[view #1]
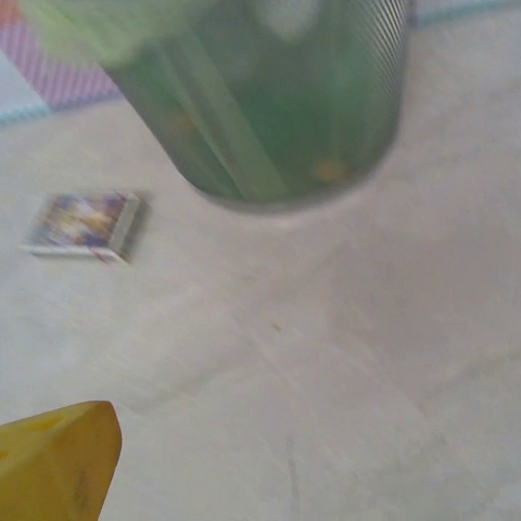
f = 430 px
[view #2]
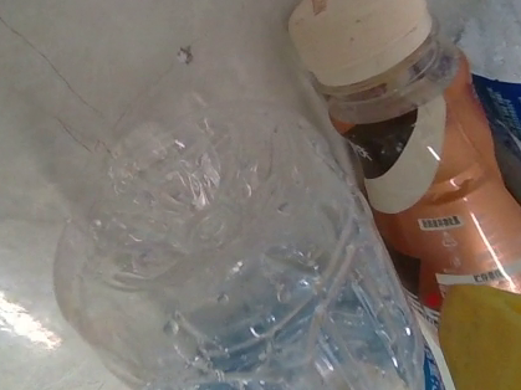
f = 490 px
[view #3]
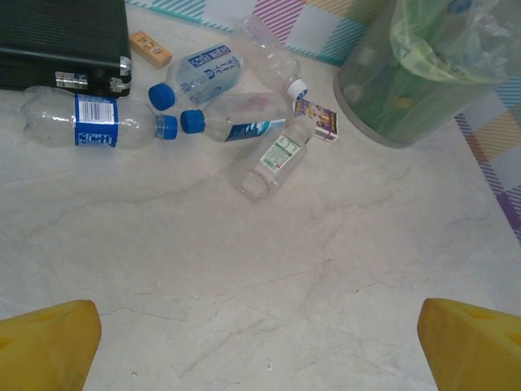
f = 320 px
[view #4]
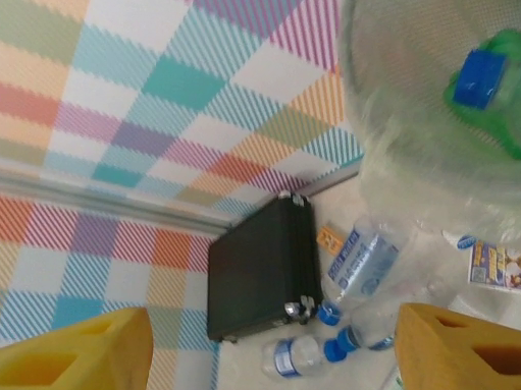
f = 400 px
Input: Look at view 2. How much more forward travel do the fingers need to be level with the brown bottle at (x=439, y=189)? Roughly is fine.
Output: ~36 millimeters
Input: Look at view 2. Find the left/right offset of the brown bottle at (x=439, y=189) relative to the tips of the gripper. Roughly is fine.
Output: 58 millimeters right
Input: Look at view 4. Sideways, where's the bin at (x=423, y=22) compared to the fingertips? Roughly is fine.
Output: 105 millimeters right
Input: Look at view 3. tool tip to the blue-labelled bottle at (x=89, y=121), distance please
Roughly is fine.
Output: ~316 millimeters
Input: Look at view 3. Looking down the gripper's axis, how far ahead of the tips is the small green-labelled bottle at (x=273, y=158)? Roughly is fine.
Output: ~307 millimeters
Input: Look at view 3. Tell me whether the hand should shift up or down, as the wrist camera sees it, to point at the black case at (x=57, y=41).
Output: Up
